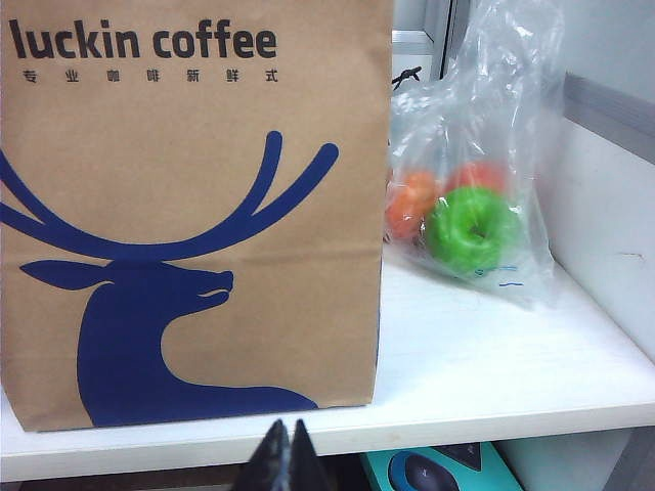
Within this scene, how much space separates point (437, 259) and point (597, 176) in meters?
0.153

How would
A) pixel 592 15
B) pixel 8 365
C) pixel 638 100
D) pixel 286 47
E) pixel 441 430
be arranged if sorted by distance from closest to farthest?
1. pixel 286 47
2. pixel 8 365
3. pixel 441 430
4. pixel 638 100
5. pixel 592 15

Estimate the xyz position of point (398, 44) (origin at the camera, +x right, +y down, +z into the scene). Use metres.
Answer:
(0.102, -0.311, 0.729)

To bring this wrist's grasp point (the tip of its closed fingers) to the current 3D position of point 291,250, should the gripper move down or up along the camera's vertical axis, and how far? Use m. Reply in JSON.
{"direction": "up", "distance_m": 0.034}

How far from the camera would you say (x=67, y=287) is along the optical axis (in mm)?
235

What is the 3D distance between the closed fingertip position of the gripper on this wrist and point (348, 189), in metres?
0.144

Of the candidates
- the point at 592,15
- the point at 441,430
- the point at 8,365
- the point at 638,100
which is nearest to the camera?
the point at 8,365

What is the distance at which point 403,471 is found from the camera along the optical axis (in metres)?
0.555

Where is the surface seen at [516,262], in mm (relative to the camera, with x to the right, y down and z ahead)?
(155, 16, 397)

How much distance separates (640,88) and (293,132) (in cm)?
29.9

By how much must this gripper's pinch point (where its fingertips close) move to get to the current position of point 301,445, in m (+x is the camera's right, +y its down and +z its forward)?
(0.003, 0.000, -0.009)

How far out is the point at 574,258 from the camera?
0.442 meters

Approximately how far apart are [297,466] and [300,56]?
16.3 centimetres

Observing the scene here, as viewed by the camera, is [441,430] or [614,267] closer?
[441,430]

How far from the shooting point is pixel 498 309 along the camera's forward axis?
40.0 centimetres

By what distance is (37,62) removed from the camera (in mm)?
188

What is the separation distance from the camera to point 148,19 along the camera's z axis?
0.185m

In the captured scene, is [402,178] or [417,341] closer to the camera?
[417,341]

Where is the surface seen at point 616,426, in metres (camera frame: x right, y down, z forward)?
(0.196, 0.126, 0.322)

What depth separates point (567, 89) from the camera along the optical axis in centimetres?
44.3

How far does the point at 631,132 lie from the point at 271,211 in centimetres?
30.6

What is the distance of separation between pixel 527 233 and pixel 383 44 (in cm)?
24.7

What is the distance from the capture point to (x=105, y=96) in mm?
195

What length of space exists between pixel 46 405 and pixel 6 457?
40 mm

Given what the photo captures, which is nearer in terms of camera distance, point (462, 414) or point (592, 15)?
point (462, 414)

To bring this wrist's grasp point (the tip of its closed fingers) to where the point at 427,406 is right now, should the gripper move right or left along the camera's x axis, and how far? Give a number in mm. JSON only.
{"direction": "right", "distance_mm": 71}

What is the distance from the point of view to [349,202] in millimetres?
227
